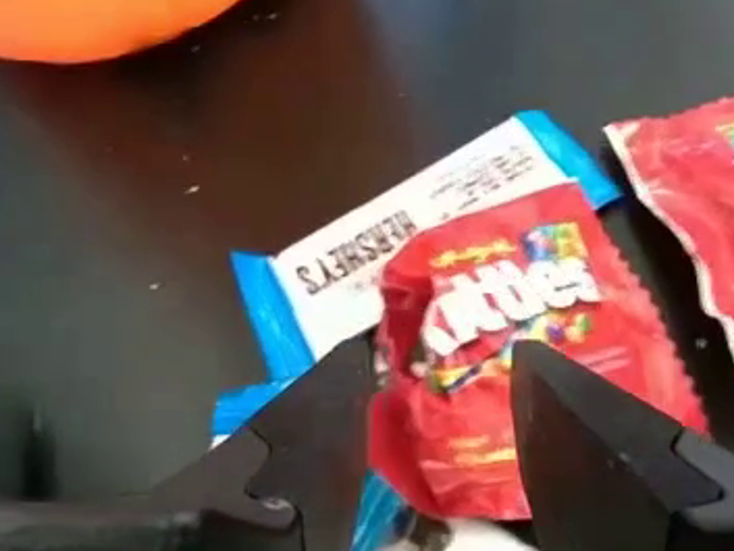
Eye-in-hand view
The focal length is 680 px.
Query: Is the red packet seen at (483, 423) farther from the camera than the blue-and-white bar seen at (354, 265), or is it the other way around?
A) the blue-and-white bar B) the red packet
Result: A
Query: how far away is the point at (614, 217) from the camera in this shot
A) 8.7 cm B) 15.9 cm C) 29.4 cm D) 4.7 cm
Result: B
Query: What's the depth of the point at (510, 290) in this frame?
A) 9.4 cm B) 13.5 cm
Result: B
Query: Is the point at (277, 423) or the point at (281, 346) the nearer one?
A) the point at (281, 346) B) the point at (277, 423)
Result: B
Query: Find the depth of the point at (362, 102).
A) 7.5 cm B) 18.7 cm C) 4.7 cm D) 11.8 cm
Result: B
